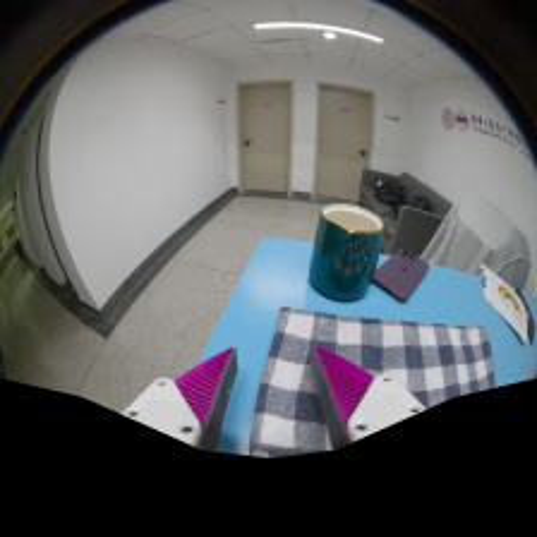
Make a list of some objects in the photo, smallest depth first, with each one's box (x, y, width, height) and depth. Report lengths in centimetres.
checkered cloth: [249, 307, 245, 151], 14.6 cm
dark green mug: [309, 204, 75, 98], 25.9 cm
purple smartphone: [372, 249, 57, 53], 34.8 cm
gray sofa: [360, 168, 91, 89], 145.4 cm
black bag: [374, 180, 31, 33], 221.3 cm
beige door: [314, 86, 58, 115], 258.3 cm
beige door: [240, 84, 50, 108], 283.1 cm

